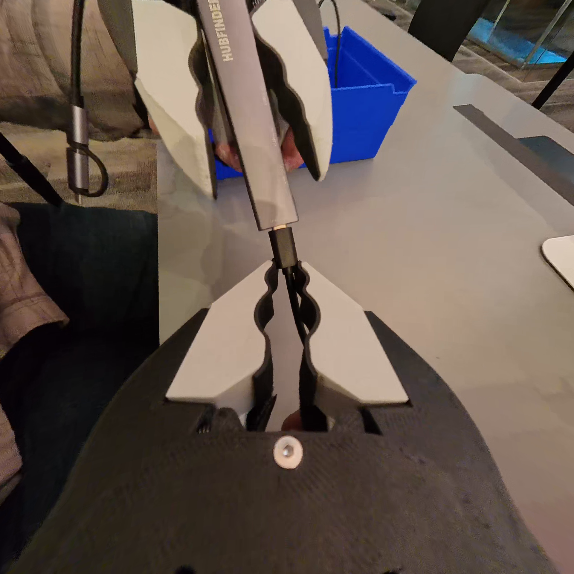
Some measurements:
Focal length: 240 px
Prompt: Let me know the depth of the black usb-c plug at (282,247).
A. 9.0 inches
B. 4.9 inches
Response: B.

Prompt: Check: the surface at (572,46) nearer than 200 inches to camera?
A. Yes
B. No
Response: A.

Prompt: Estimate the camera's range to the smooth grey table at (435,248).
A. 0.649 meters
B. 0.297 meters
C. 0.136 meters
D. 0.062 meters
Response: B.

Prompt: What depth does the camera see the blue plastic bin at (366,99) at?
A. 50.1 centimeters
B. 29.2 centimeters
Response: B.

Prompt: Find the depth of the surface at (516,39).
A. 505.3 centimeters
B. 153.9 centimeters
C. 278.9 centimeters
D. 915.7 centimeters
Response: C.

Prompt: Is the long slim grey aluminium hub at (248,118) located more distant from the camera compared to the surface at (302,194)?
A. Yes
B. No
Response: B.

